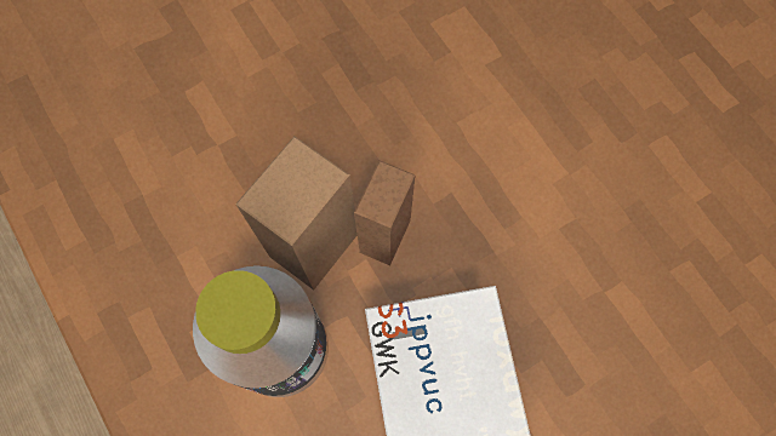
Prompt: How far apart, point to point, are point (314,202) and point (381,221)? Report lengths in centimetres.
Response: 3.5 cm

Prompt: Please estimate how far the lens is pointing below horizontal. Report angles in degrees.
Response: 72°

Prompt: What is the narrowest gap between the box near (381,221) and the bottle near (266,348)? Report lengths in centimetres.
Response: 4.1 cm

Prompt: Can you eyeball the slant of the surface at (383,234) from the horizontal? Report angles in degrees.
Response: 90°

